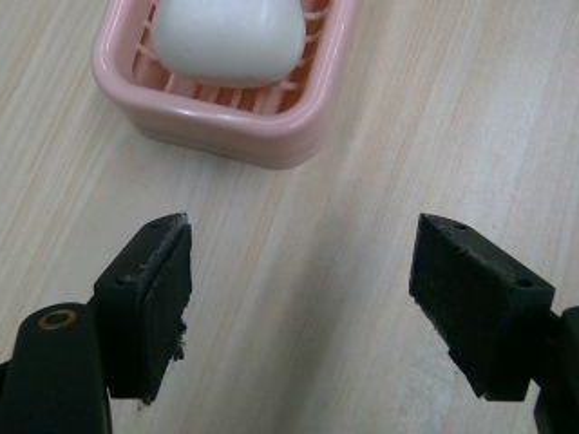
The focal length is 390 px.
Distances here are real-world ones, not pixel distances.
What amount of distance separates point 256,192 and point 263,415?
0.084 metres

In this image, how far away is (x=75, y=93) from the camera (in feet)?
0.541

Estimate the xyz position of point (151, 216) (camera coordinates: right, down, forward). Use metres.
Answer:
(-0.056, 0.000, 0.156)

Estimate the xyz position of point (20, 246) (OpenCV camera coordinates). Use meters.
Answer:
(-0.111, 0.012, 0.155)

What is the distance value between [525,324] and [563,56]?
0.142m

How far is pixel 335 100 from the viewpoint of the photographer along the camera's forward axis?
0.509 feet

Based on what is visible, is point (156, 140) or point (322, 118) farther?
point (156, 140)

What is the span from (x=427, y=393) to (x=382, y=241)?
0.188 ft

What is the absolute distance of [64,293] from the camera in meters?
0.152

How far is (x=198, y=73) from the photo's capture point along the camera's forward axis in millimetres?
124

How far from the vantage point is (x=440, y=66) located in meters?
0.163

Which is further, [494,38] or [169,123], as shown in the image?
[494,38]

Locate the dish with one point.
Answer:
(223, 100)

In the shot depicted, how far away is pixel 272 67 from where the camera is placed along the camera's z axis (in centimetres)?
12.4

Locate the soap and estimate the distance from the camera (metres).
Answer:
(228,37), 0.118 metres

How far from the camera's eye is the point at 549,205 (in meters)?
0.154

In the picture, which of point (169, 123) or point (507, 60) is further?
point (507, 60)

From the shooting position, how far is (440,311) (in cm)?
9.0

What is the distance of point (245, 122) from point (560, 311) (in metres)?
0.132
